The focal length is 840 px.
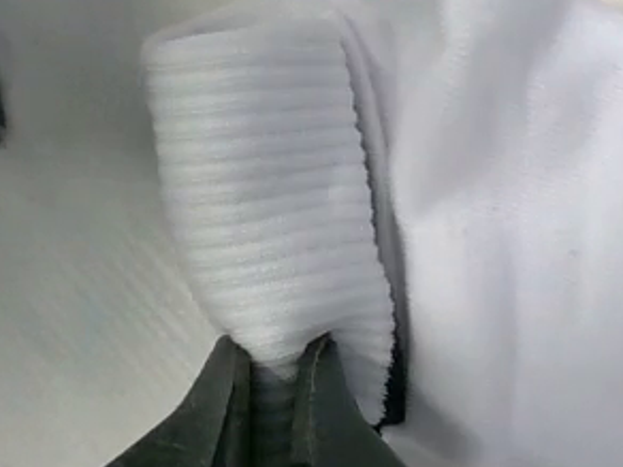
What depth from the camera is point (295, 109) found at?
13.6cm

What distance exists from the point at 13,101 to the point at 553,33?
11.7 centimetres

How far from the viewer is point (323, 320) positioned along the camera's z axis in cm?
13.9

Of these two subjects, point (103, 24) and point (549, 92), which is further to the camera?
point (103, 24)

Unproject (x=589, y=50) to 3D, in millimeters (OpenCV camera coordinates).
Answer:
(46, -30, 139)

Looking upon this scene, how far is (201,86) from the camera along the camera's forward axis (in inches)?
5.08

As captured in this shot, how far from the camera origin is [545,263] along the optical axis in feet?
0.47

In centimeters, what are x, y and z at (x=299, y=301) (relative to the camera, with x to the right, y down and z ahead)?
(-0.2, 1.1, 13.7)

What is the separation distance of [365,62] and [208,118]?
3.1 cm

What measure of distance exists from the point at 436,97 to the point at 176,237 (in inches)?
1.93

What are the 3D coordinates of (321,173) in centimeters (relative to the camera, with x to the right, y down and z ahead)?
(0.2, -1.0, 13.9)

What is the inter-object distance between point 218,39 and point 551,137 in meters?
0.06

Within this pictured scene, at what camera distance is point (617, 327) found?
143mm

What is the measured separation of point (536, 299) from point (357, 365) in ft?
0.11

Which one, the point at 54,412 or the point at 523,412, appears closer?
the point at 523,412

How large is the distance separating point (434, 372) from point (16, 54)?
0.11 metres

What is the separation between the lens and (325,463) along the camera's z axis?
8.7 cm

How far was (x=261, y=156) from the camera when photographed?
13.4cm

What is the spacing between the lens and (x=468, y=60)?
0.457 feet

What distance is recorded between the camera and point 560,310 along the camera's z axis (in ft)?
0.47

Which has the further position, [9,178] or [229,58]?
[9,178]
